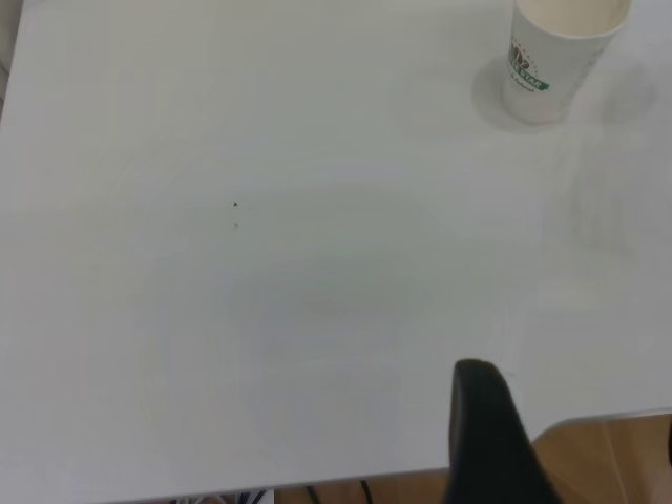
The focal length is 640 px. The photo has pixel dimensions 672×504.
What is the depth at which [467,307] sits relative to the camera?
19.77 inches

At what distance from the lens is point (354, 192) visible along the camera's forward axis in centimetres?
55.3

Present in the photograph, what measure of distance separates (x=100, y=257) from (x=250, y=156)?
154 mm

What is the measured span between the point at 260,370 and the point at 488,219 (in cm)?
22.3

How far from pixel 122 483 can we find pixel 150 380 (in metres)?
0.074

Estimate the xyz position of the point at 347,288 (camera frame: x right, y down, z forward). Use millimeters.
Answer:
(3, 23, 514)

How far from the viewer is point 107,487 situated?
456 mm

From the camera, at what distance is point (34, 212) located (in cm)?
55.9

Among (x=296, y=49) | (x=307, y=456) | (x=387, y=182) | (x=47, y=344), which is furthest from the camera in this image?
(x=296, y=49)

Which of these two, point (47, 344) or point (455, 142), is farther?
point (455, 142)

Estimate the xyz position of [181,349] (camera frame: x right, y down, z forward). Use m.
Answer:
(-0.125, 0.069, 0.498)

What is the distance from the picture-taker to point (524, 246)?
0.523m

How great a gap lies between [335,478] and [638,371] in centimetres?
23.4

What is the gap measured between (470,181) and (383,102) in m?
0.114

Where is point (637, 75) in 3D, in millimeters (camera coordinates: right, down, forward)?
(270, -170, 595)

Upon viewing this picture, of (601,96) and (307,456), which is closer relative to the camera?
(307,456)

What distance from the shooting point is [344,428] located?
46.6cm

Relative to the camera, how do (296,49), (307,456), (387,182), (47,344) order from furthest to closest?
(296,49) → (387,182) → (47,344) → (307,456)

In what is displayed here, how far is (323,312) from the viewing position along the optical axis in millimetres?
506

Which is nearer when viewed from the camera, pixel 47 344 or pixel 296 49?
pixel 47 344

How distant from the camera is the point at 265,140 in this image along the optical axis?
1.908ft

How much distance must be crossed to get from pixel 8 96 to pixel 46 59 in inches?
2.07

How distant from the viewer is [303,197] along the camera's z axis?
55.3cm
